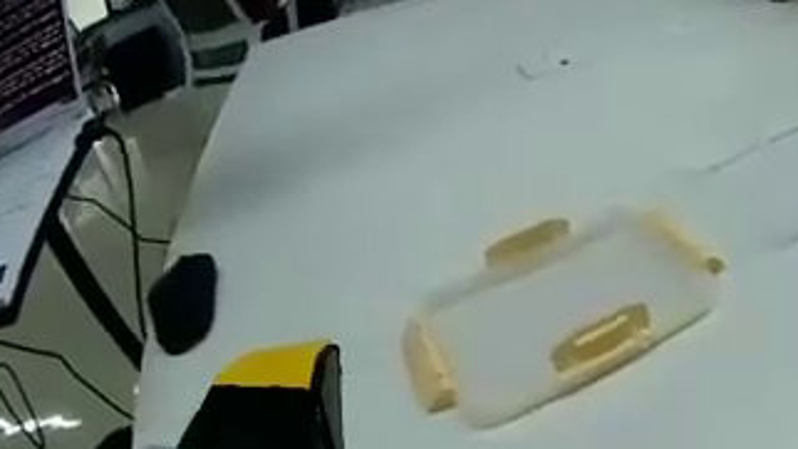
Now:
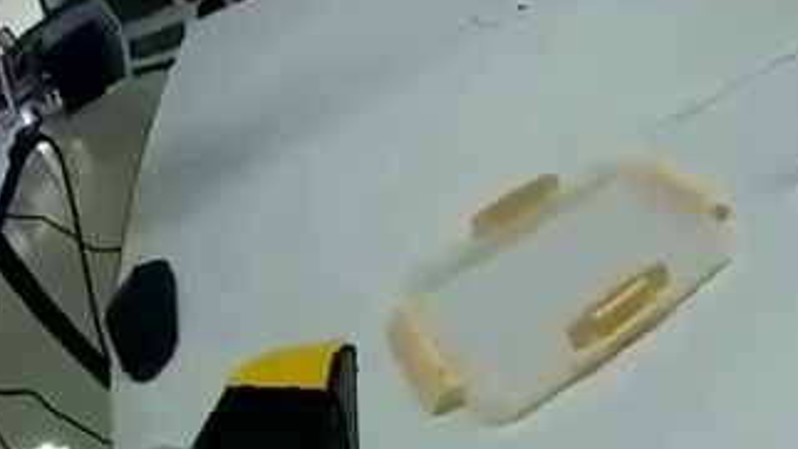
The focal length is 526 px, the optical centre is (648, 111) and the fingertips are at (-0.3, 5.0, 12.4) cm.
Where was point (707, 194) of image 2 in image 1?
[701, 249]
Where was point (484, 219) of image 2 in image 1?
[497, 251]
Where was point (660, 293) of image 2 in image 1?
[641, 331]
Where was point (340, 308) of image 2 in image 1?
[360, 315]
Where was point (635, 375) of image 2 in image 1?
[617, 399]
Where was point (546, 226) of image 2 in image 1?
[552, 266]
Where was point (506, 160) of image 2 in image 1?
[527, 198]
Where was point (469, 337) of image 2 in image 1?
[469, 350]
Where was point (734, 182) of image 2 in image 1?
[733, 238]
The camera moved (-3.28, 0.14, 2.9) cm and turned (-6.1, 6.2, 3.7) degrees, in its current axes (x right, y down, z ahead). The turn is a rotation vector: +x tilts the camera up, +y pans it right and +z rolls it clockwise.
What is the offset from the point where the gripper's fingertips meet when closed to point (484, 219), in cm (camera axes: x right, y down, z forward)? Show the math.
Match in image 1: (497, 251)
Lens distortion: small
Without the rotation = (497, 251) rotated by (6.1, -6.2, -3.7) degrees = (445, 208)
Disparity in x = 445 - 484 = -39 px
Pixels from centre = 445 - 648 = -203 px
Depth = (focal length * move right - pixels from centre * move ahead) / disparity = (526 * (-3.28) - (-203) * 2.9) / (-39) = (-1725.28 - (-588.7)) / (-39) = -1136.58 / (-39) = 29.1 cm
Right of the camera: about -9.6 cm
Down from the camera: about 6.3 cm
Offset = (right, down, depth) - fingertips = (-9.6, 6.3, 29.1) - (-0.3, 5.0, 12.4) = (-9.3, 1.3, 16.7) cm
Between the fingers? no
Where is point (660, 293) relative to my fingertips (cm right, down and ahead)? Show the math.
Match in image 1: (641, 331)
Lens distortion: small
Without the rotation = (641, 331) rotated by (6.1, -6.2, -3.7) degrees = (597, 271)
Disparity in x = 597 - 660 = -63 px
Pixels from centre = 597 - 648 = -51 px
Depth = (focal length * move right - pixels from centre * move ahead) / disparity = (526 * (-3.28) - (-51) * 2.9) / (-63) = (-1725.28 - (-147.9)) / (-63) = -1577.38 / (-63) = 25.0 cm
Right of the camera: about 0.6 cm
Down from the camera: about 9.1 cm
Offset = (right, down, depth) - fingertips = (0.6, 9.1, 25.0) - (-0.3, 5.0, 12.4) = (0.9, 4.1, 12.6) cm
Between the fingers? no
